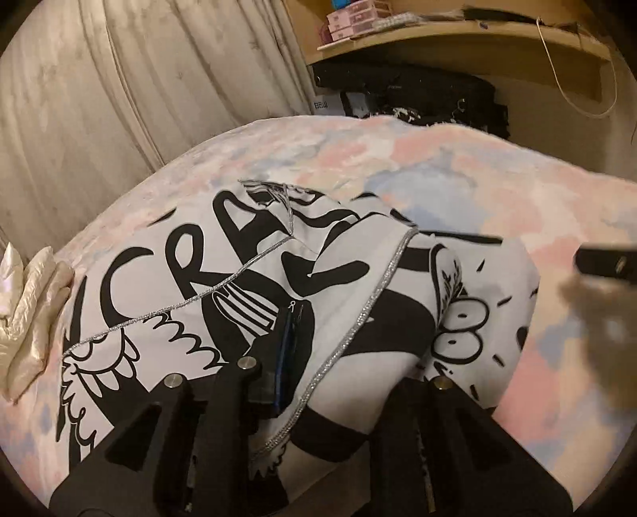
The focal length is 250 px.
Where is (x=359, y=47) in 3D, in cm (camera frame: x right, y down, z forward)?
(21.4, -94.2, 80.8)

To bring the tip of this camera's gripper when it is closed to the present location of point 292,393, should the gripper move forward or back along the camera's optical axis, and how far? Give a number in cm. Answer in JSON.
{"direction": "back", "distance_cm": 5.8}

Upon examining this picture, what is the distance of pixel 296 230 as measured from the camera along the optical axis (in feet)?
0.59

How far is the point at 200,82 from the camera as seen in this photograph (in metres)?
1.05

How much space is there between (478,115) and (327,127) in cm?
61.9

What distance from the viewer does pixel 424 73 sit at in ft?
2.31

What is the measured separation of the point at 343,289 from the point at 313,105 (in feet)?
4.86

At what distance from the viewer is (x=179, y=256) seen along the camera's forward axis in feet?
0.54

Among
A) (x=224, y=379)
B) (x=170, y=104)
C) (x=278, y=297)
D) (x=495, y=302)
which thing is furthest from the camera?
(x=170, y=104)

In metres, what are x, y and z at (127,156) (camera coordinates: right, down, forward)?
(-1.035, -0.544, 1.004)

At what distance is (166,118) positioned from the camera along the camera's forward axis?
1.04 metres

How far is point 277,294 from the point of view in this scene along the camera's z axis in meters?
0.15

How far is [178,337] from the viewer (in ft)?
0.43

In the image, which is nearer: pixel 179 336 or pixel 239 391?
pixel 239 391

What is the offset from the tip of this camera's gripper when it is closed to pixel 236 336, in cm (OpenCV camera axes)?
(-4.5, 1.4, 0.5)

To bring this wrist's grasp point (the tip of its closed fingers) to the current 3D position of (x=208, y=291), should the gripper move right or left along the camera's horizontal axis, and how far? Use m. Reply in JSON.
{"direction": "left", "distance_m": 0.069}

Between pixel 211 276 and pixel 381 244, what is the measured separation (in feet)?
0.38

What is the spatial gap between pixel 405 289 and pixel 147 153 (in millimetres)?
1491

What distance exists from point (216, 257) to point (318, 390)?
126 mm

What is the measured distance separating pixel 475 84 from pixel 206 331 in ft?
3.49

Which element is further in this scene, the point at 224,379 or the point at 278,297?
the point at 278,297

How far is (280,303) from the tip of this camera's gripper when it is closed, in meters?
0.03

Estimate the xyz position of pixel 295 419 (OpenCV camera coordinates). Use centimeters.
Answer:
(-0.5, 5.2, 6.4)

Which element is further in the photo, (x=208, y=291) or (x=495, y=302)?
(x=208, y=291)

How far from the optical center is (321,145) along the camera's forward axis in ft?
1.72

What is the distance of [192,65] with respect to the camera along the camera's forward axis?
97.0cm

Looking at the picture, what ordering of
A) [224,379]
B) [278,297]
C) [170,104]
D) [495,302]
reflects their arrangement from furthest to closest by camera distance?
[170,104], [278,297], [495,302], [224,379]
